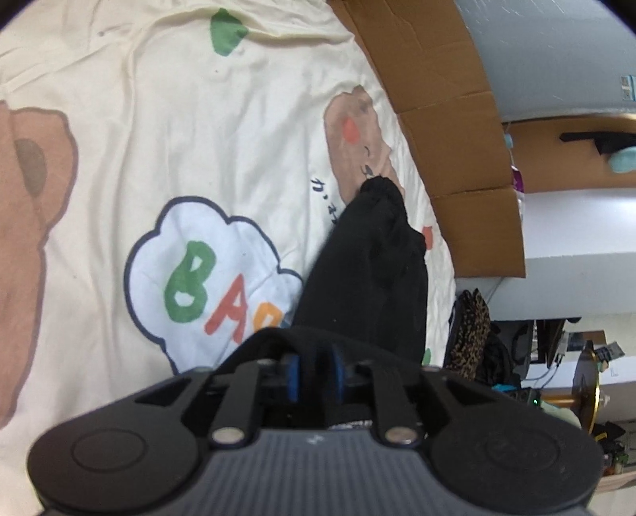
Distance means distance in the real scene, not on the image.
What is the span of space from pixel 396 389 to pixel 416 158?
609mm

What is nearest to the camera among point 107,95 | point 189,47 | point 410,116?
point 107,95

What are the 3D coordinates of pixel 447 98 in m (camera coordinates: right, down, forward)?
(0.265, -0.366, 0.460)

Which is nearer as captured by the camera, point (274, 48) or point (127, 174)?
point (127, 174)

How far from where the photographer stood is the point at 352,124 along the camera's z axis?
32.1 centimetres

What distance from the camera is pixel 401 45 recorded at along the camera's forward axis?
16.80 inches

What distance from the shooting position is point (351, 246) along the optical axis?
0.812 ft

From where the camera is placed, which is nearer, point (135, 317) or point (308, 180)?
point (135, 317)

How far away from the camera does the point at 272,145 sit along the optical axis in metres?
0.21

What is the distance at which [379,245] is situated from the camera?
278 mm

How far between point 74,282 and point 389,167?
0.41 meters

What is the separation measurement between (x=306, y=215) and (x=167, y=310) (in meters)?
0.14

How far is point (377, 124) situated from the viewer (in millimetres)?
377

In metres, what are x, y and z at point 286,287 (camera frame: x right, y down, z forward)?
(-0.021, 0.004, 0.221)

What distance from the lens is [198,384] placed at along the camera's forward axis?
7.9 cm

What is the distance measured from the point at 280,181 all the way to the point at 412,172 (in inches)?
14.65

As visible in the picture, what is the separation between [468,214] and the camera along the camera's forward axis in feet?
1.91

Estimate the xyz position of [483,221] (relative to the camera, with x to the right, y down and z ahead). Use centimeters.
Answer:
(37.4, -13.4, 56.6)

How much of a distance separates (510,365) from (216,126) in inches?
36.90

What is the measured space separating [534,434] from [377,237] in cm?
24.0

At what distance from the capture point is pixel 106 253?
0.12 metres

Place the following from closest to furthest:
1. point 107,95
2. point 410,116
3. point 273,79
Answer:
point 107,95
point 273,79
point 410,116

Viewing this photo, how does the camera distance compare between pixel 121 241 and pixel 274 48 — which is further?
pixel 274 48
